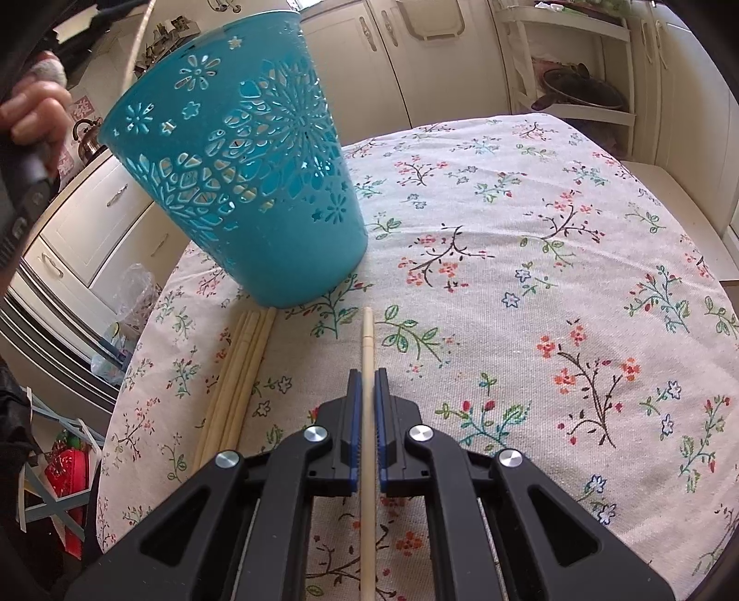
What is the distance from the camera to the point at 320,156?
11.8 cm

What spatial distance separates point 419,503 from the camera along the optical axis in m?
0.09

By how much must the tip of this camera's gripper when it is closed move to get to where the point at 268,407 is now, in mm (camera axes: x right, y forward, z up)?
(-52, 3, -13)

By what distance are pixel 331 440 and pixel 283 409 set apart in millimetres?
60

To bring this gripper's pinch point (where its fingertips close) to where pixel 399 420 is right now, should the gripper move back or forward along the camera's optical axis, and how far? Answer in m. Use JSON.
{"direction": "back", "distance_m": 0.041}

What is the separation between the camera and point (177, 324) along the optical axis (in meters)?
0.20

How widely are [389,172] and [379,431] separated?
21.8 cm

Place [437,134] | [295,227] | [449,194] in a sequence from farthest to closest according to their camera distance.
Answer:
[437,134], [449,194], [295,227]

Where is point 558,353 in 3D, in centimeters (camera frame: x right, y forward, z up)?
(8.0, 10.0, -1.9)

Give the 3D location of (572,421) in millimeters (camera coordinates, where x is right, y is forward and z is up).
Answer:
(77, 81, -42)

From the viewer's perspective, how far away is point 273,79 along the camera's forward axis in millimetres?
79

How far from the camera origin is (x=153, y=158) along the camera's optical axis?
0.253 feet

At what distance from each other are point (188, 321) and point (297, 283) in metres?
0.12

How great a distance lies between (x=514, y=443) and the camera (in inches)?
3.41

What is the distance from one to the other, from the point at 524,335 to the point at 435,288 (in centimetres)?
5.2

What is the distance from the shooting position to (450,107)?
82.5cm

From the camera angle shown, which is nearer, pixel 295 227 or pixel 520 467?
pixel 520 467

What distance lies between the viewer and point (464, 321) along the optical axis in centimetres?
12.7

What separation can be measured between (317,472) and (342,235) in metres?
0.12

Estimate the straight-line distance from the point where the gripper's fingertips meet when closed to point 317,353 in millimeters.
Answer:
34

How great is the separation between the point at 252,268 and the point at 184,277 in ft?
0.56

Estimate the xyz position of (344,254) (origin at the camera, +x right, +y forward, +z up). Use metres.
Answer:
(-0.014, 0.160, 0.031)

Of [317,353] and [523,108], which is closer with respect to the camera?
[317,353]

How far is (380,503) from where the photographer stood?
8.9 cm

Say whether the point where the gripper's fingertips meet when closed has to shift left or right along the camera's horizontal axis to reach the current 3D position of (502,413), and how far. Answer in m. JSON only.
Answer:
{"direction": "right", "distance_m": 0.050}

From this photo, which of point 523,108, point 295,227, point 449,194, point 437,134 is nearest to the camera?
point 295,227

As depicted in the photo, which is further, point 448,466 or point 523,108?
point 523,108
